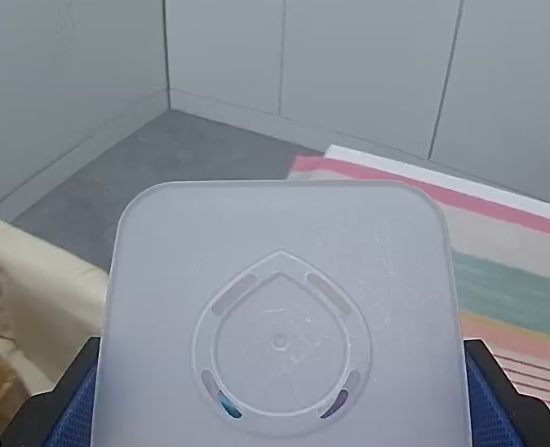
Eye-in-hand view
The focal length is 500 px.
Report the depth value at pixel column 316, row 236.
Somewhere near 11.4 cm.

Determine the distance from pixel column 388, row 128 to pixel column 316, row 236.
About 129.9 cm.

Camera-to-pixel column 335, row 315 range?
Pixel column 335, row 315 sits about 10.6 cm away.

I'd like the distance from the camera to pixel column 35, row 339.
I'd estimate 41.2 cm.

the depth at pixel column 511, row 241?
The depth is 53.6 cm.

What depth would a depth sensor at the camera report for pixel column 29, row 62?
108.4 cm, roughly.

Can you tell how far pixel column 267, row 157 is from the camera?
That's 147.5 cm.

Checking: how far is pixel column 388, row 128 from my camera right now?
Maybe 134.9 cm.

